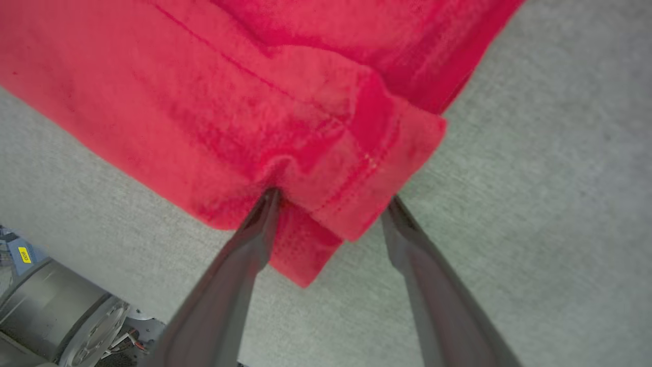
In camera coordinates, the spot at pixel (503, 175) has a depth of 9.1 centimetres.
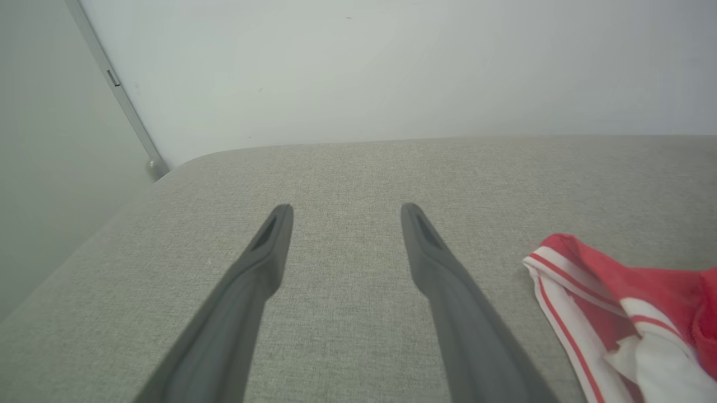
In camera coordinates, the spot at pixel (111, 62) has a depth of 60.3 centimetres.
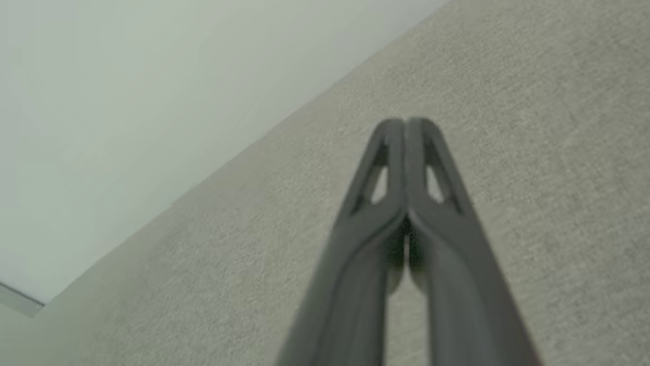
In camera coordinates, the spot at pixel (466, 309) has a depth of 6.5 centimetres.
